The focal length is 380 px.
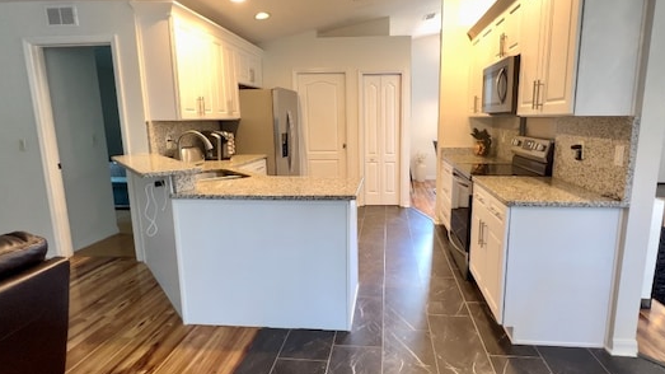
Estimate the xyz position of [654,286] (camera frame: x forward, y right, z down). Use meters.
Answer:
(2.83, 2.55, 0.79)

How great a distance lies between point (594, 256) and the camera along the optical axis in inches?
81.5

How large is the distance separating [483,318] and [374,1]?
3721 millimetres

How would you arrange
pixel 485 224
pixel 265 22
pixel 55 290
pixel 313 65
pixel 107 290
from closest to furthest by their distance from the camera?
pixel 55 290
pixel 485 224
pixel 107 290
pixel 265 22
pixel 313 65

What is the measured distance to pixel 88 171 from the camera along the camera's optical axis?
4.15 metres

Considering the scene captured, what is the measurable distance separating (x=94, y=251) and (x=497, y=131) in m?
4.50

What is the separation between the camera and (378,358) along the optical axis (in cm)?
219

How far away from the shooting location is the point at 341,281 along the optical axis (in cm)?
239

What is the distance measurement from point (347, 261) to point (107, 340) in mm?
1597

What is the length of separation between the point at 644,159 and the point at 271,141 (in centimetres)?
363

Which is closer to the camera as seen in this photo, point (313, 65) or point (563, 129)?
point (563, 129)

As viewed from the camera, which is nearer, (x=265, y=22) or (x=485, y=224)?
(x=485, y=224)

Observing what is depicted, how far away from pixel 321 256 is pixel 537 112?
5.71 ft

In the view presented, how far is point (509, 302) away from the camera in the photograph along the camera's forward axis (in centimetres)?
220

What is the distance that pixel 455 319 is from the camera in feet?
8.30

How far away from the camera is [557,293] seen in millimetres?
2140

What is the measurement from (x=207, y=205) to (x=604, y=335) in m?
2.53

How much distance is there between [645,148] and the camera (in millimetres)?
1898

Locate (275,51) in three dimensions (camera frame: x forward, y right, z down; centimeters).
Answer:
(545, -82, -196)

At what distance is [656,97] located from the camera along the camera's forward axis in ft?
6.03

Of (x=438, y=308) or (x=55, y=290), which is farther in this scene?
(x=438, y=308)

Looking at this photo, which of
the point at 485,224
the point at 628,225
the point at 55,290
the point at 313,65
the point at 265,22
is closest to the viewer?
the point at 55,290

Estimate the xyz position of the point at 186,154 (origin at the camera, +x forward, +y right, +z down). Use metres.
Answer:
(3.81, -1.44, -0.32)
